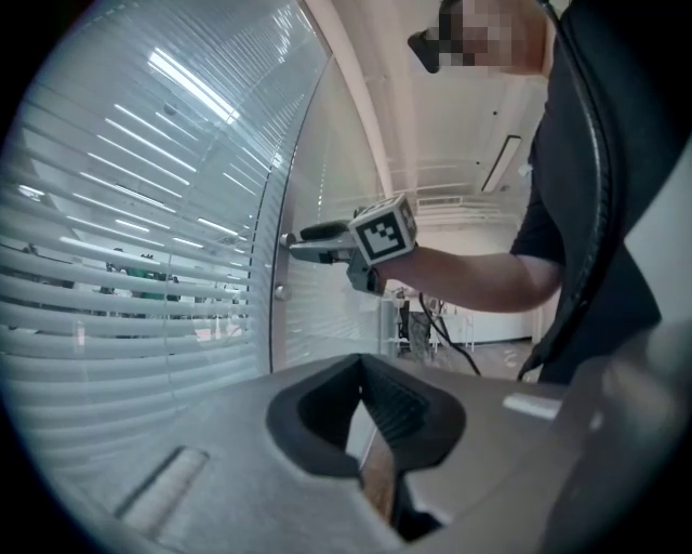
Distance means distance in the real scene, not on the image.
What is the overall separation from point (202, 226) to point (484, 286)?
41.6 centimetres

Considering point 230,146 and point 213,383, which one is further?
point 230,146

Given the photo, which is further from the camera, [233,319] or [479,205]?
[479,205]

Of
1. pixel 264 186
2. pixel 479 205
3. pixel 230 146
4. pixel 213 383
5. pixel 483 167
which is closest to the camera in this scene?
pixel 213 383

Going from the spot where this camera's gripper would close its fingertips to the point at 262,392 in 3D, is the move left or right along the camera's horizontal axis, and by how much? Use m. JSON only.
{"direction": "left", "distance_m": 0.046}

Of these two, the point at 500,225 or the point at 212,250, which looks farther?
the point at 500,225

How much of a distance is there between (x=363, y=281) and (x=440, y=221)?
3.432 m

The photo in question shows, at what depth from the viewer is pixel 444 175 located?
2.495 metres

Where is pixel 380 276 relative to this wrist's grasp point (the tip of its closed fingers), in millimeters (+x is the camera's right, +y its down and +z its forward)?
(41, -48, 166)

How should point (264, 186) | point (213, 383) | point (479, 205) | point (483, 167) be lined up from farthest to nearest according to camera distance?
point (479, 205) > point (483, 167) > point (264, 186) > point (213, 383)

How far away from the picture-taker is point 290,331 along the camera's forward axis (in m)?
0.318

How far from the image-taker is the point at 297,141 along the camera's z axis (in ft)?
1.113

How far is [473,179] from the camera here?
2373 millimetres

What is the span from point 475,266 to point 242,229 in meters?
0.373

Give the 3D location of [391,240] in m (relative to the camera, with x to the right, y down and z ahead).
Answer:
(0.051, -0.041, 0.199)

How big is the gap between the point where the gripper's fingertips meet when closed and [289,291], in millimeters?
202

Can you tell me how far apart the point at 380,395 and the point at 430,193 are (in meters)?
3.717

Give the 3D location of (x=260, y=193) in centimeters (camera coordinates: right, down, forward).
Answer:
(-16.9, -14.8, 26.2)

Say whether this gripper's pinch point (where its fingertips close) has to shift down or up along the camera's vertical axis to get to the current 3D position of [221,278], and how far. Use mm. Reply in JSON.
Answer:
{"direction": "up", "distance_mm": 46}

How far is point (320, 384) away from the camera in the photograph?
0.066m

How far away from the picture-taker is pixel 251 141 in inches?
8.99

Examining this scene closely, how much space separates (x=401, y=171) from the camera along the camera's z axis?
2581 millimetres

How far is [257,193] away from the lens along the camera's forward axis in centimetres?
25.8

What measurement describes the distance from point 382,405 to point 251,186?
343 mm

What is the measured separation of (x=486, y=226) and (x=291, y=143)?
4.098 meters

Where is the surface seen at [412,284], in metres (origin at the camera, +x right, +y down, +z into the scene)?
(0.098, 0.017, 0.252)

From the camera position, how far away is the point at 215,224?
190 mm
